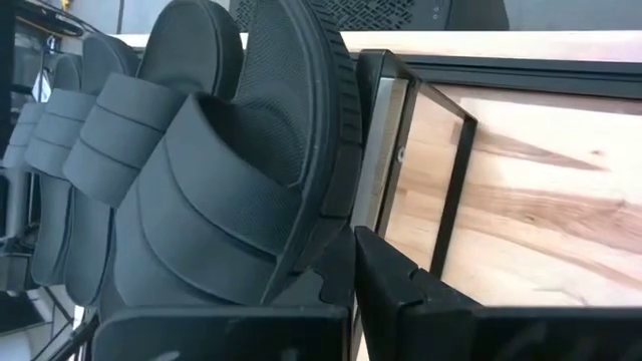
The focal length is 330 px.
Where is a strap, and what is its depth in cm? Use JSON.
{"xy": [136, 106], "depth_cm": 17.1}
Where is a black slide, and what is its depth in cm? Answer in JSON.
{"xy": [235, 210], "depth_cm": 12.6}
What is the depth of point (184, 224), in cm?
13.4
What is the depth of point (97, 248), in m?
0.275
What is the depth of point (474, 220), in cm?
26.9
